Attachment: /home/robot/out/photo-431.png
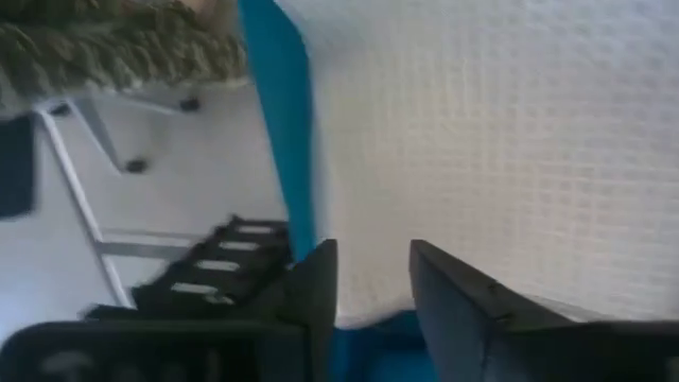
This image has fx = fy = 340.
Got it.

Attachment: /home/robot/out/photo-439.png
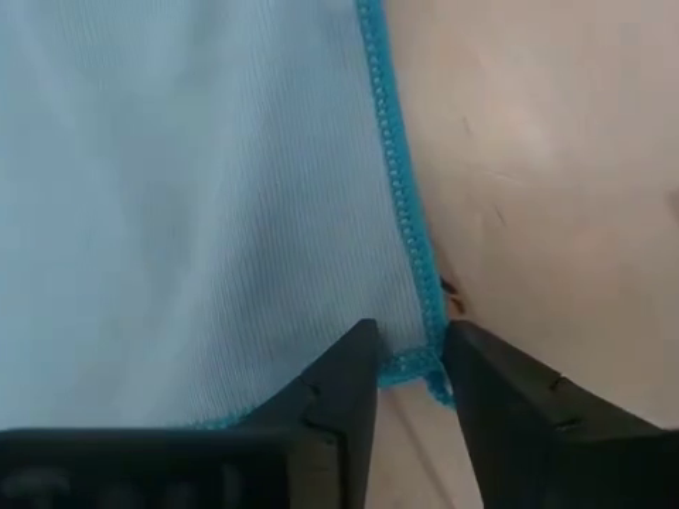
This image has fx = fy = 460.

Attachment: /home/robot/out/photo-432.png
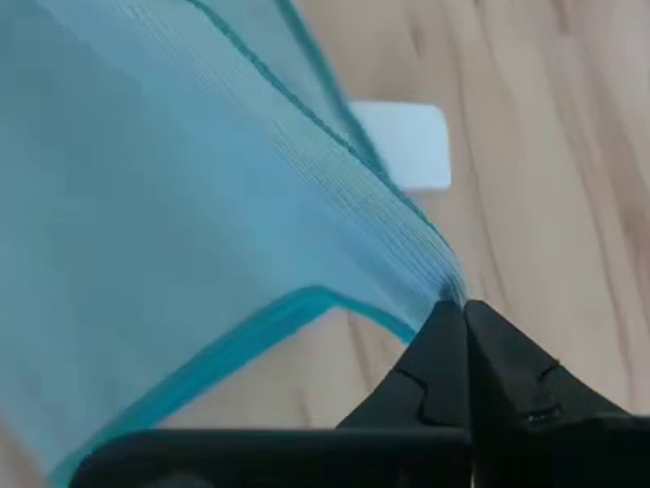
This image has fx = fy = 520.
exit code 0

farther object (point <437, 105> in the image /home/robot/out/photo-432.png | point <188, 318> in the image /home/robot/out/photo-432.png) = Point <437, 105> in the image /home/robot/out/photo-432.png.
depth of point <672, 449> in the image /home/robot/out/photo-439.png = 3.6 cm.
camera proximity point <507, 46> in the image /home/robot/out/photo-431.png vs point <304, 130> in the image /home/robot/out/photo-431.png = Point <507, 46> in the image /home/robot/out/photo-431.png.
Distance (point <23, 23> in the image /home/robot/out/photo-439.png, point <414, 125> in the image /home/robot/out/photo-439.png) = 9.4 cm.
